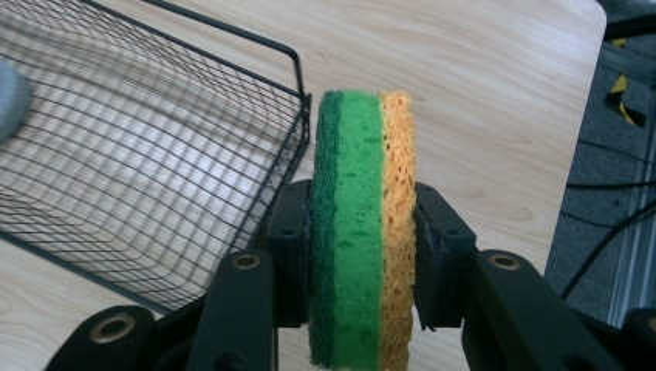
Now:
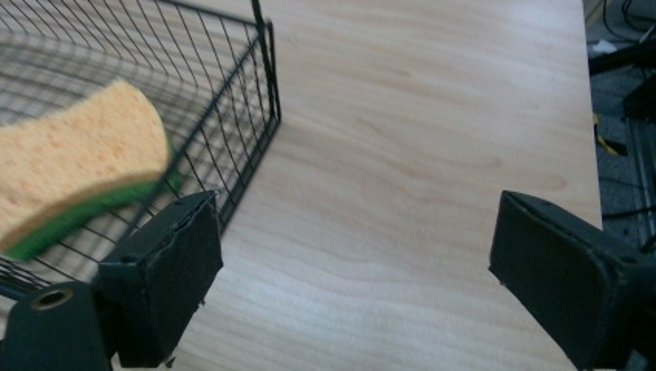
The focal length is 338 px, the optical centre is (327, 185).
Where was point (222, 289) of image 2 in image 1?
hidden
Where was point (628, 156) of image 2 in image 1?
[645, 129]
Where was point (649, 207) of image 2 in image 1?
[647, 182]
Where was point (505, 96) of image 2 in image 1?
[503, 128]
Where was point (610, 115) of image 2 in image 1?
[640, 81]
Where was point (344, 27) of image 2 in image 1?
[371, 40]
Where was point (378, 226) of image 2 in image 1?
hidden
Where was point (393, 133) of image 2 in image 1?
hidden
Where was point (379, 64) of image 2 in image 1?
[399, 86]
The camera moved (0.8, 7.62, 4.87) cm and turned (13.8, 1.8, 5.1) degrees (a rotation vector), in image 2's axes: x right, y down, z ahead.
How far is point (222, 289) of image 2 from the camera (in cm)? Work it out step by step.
Match in image 1: hidden, so can't triangulate
Estimated depth ≈ 17.5 cm
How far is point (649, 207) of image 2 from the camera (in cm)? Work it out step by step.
Match in image 1: (647, 182)
Lens distortion: small
Corrected for the turn = (647, 182) rotated by (-13.8, -1.8, -5.1) degrees = (635, 235)
Shift in y = 235 - 207 = 28 px
Pixels from centre = 235 - 185 = 50 px
Depth = (focal length · move down - pixels from centre · move ahead) / shift = (338 · 7.62 - 50 · 4.87) / 28 = (2575.56 - 243.5) / 28 = 2332.06 / 28 = 83.3 cm
